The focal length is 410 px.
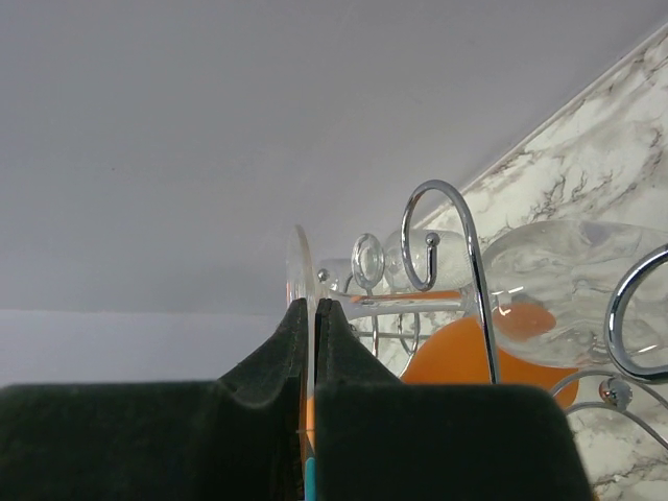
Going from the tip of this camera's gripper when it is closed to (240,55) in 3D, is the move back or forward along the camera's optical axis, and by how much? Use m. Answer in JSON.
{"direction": "forward", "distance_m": 0.260}

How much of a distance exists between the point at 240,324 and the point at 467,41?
89.9cm

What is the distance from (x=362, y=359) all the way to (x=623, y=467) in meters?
0.45

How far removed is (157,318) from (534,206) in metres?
0.90

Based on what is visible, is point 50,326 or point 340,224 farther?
point 50,326

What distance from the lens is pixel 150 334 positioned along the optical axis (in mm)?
1004

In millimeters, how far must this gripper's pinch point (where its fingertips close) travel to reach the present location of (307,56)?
349

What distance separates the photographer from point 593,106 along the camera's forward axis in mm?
462

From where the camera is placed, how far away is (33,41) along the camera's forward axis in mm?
374

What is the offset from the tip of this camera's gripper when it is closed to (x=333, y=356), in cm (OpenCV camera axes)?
(0.5, 0.3, -5.9)

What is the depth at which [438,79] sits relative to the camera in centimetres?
45.8

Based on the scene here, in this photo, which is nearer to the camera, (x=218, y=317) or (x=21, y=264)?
(x=21, y=264)

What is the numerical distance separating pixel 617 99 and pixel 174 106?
489 mm

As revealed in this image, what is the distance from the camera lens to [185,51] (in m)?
0.40

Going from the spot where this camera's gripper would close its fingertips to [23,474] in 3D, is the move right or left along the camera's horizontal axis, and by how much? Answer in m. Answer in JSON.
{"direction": "left", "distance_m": 0.017}

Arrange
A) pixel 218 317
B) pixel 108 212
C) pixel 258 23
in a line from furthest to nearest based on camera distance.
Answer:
pixel 218 317 > pixel 108 212 > pixel 258 23

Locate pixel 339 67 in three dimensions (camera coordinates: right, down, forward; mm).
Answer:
(3, -198, 433)

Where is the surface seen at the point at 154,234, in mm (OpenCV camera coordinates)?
(-315, -33, 704)

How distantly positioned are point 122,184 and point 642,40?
0.65 meters

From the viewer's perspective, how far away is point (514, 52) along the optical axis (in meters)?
0.43

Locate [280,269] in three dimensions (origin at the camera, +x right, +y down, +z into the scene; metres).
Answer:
(-0.124, 0.036, 0.893)

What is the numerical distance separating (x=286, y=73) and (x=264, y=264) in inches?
19.30

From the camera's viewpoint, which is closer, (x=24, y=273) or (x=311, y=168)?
(x=311, y=168)

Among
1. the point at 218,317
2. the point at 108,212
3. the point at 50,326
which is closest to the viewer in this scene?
the point at 108,212

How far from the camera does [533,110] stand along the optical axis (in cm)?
51.1

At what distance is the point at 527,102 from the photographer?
50.0 cm

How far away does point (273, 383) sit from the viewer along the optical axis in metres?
0.07
